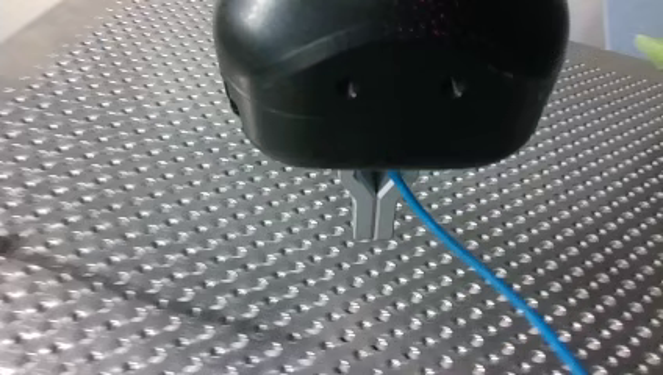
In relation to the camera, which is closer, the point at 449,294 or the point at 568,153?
the point at 449,294

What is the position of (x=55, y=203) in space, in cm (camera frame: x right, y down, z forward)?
(-18.5, 0.4, 31.6)

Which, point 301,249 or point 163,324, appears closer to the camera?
point 163,324

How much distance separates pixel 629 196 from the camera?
42.7cm

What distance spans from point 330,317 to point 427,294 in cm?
6.9

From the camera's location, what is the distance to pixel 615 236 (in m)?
0.386

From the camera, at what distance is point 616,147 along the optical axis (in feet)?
1.578

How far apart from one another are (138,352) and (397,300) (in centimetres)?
15.6

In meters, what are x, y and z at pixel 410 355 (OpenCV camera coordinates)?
(0.045, 0.095, 0.286)

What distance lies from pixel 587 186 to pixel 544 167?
0.039m

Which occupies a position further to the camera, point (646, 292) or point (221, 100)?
point (221, 100)

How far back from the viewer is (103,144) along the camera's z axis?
36.1 cm

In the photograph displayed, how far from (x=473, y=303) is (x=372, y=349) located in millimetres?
79

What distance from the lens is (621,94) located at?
1.851ft

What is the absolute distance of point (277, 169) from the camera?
0.373 meters

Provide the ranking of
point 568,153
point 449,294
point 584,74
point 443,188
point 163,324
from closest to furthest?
point 163,324
point 449,294
point 443,188
point 568,153
point 584,74

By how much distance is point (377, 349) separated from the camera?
11.27 inches

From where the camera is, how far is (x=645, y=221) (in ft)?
1.333

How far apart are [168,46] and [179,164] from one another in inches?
6.81

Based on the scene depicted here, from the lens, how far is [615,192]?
16.82 inches

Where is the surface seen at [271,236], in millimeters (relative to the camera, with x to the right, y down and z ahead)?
(-44, 27, 329)

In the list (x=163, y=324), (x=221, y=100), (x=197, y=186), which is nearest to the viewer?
(x=163, y=324)

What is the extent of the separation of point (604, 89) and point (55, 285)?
588 mm
